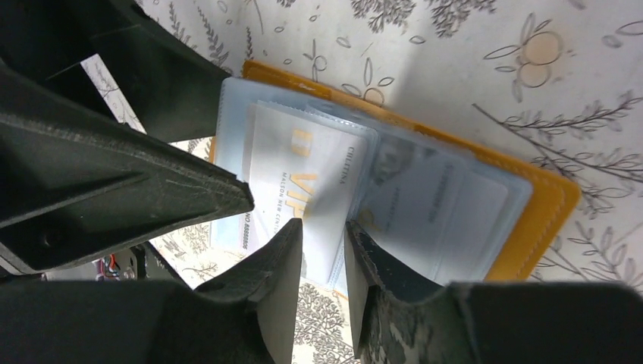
From this vantage point, how far off is the spot at 340,241?
That's 153 mm.
whether the spot at 299,57 is farther from the viewer than the card holder near 546,205
Yes.
Tell me how far into the scene the spot at 47,114 sits, measured from the camera.
The depth is 92 mm.
closer to camera: the spot at 20,189 or the spot at 225,123?
The nearer one is the spot at 20,189.
